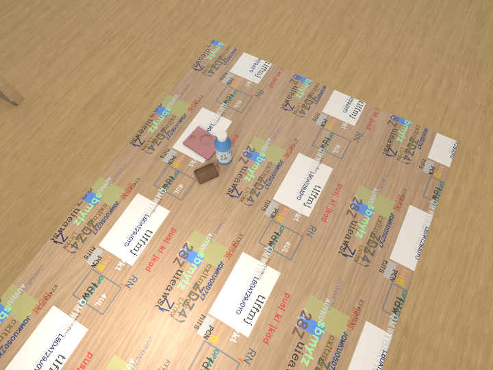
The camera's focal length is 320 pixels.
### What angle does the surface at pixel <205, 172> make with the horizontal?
1 degree

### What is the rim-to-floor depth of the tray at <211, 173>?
0.008 m

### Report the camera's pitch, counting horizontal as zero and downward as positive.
66 degrees

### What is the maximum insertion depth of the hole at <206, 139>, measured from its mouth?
0.005 m

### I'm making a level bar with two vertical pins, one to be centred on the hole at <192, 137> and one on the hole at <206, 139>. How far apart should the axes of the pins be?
0.045 m

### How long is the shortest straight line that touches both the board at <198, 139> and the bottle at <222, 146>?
0.012 m

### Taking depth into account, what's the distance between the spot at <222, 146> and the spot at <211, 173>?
0.120 m

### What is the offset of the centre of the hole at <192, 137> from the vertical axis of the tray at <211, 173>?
0.139 m

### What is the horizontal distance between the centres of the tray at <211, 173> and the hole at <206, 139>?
0.123 m

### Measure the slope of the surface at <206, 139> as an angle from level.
1 degree

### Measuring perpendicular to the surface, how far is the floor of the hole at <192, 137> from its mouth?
0.005 m

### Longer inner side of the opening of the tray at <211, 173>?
0.066 m

